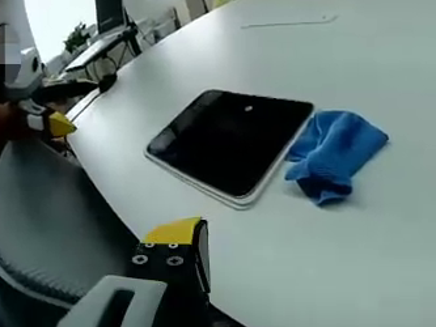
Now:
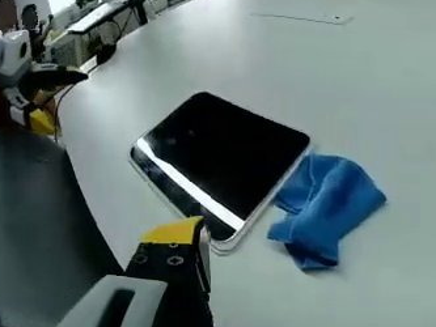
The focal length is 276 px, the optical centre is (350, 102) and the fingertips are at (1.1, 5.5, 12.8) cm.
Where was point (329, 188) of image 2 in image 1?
[336, 130]
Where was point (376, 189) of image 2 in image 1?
[378, 131]
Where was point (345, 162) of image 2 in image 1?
[347, 114]
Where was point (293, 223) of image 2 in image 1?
[307, 160]
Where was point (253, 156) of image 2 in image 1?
[261, 130]
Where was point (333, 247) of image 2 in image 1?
[346, 178]
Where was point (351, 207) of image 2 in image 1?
[357, 147]
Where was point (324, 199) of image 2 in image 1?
[333, 139]
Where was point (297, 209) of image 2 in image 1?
[309, 158]
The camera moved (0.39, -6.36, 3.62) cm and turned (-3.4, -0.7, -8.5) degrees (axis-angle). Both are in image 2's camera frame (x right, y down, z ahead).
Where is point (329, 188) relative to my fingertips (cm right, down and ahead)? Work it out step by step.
Match in image 1: (336, 130)
Lens distortion: small
Without the rotation = (336, 130) rotated by (3.4, 0.7, 8.5) degrees = (337, 111)
Disparity in y = 111 - 188 = -77 px
Pixels from centre = 111 - 102 = 9 px
Depth = (focal length × move down - pixels from centre × move ahead) / disparity = (276 × (-6.36) - 9 × 3.62) / (-77) = (-1755.36 - 32.58) / (-77) = -1787.94 / (-77) = 23.2 cm
Right of the camera ≈ -1.9 cm
Down from the camera ≈ 7.5 cm
Offset = (right, down, depth) - fingertips = (-1.9, 7.5, 23.2) - (1.1, 5.5, 12.8) = (-3.0, 2.0, 10.4) cm
Would the fingertips close on that exact spot? no
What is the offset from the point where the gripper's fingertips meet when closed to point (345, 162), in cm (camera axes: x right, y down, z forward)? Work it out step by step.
Match in image 1: (347, 114)
Lens distortion: small
Without the rotation = (347, 114) rotated by (3.4, 0.7, 8.5) degrees = (350, 97)
Disparity in y = 97 - 162 = -65 px
Pixels from centre = 97 - 102 = -5 px
Depth = (focal length × move down - pixels from centre × move ahead) / disparity = (276 × (-6.36) - (-5) × 3.62) / (-65) = (-1755.36 - (-18.1)) / (-65) = -1737.26 / (-65) = 26.7 cm
Right of the camera ≈ -0.5 cm
Down from the camera ≈ 6.0 cm
Offset = (right, down, depth) - fingertips = (-0.5, 6.0, 26.7) - (1.1, 5.5, 12.8) = (-1.6, 0.5, 13.9) cm
Would the fingertips close on that exact spot? no
